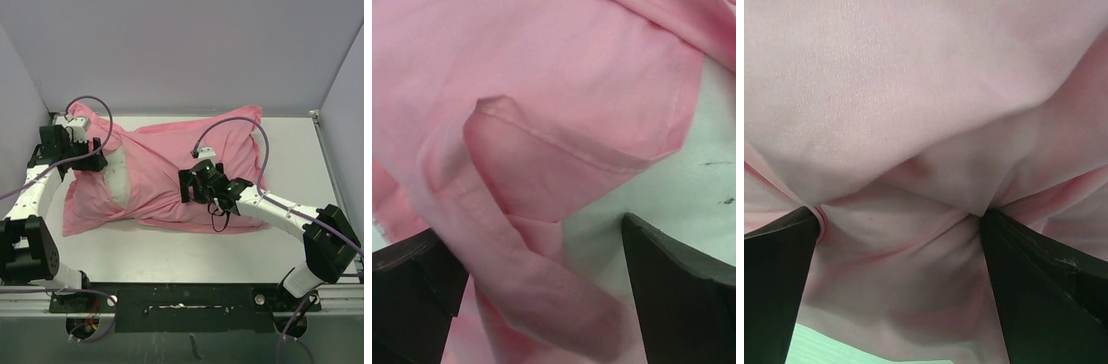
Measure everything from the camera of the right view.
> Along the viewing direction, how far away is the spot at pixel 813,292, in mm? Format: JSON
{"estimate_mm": 157}
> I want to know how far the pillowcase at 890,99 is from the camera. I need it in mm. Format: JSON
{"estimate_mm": 107}
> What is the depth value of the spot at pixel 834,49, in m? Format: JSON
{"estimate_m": 0.102}
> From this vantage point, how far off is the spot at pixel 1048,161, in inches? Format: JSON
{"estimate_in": 4.8}
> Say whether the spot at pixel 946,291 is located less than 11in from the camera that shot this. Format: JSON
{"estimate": true}
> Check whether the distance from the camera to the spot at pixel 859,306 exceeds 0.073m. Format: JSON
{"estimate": true}
